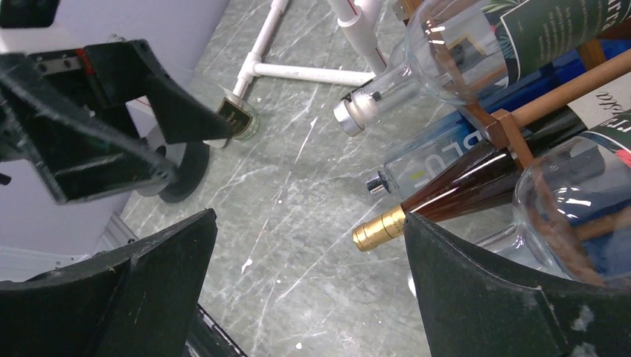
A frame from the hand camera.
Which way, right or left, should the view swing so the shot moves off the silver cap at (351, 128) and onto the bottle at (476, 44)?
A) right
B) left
A
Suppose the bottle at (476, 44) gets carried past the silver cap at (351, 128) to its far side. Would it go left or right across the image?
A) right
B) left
B
